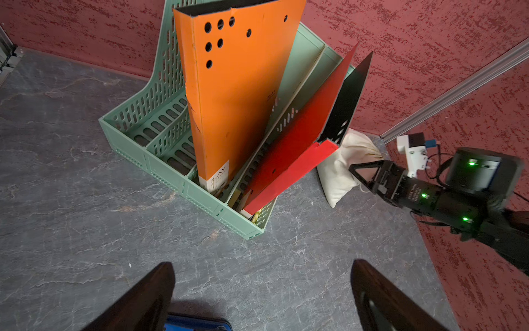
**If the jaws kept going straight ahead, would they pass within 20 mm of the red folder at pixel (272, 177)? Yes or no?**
No.

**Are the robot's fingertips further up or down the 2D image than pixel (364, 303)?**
Up.

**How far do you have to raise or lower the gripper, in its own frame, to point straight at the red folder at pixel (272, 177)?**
Down by 31 mm.

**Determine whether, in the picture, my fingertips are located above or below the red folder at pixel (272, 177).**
Below.

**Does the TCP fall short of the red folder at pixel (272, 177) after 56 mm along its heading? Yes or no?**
Yes.

